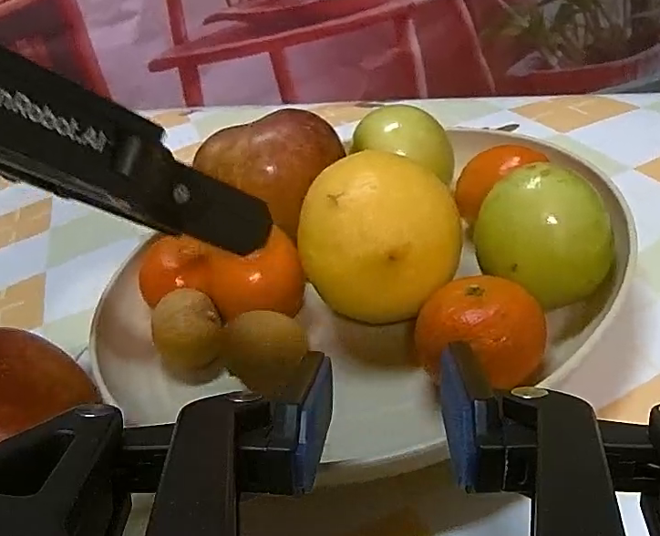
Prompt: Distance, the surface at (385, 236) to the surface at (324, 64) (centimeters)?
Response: 76.1

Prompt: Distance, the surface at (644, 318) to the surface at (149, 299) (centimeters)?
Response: 18.3

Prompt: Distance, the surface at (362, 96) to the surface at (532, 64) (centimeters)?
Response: 28.4

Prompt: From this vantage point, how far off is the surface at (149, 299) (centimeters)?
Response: 26.3

